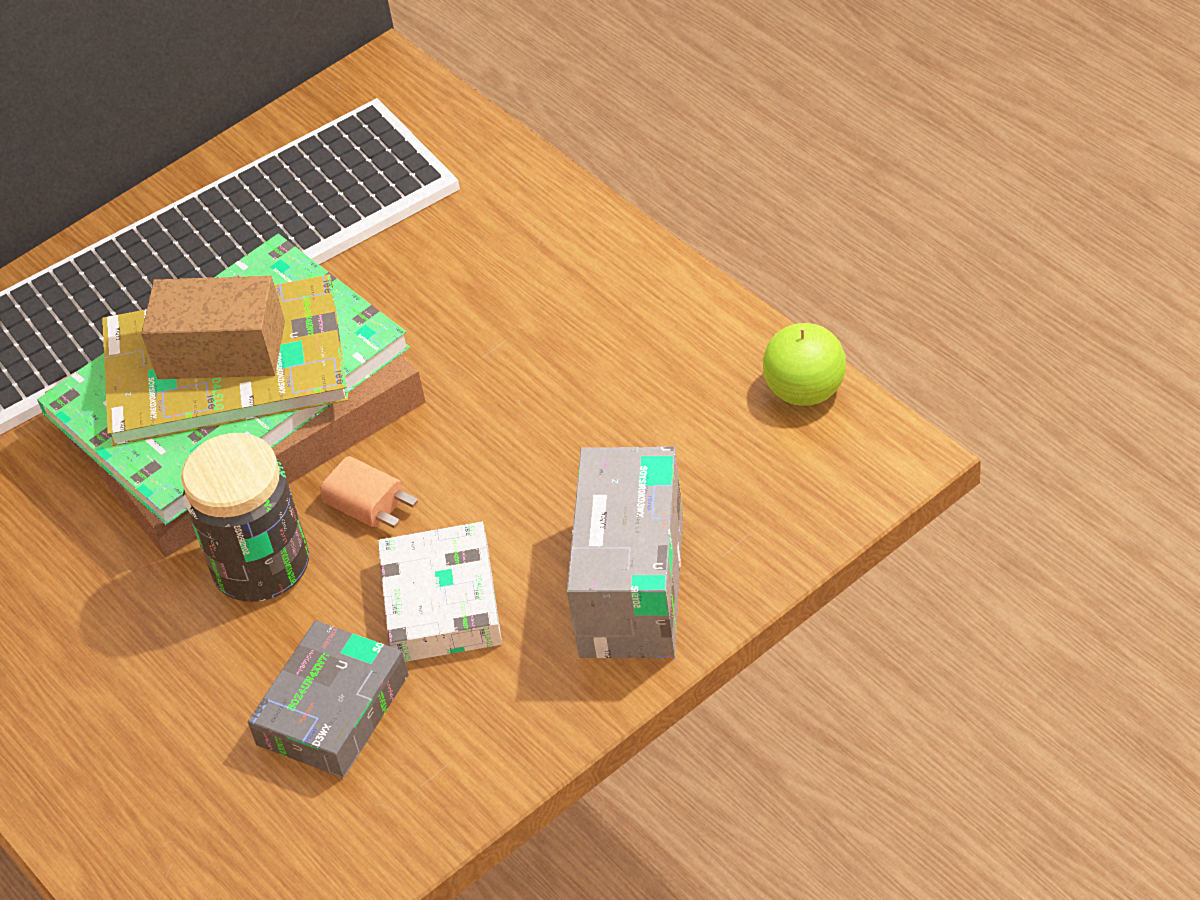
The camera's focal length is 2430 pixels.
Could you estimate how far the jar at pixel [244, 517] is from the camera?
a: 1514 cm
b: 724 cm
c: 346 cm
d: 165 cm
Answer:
d
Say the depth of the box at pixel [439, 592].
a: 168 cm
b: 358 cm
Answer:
a
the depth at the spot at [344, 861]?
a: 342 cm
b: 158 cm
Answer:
b
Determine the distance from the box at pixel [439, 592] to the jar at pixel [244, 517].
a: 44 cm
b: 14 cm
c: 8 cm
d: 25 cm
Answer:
b
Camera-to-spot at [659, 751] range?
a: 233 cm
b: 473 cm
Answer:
a
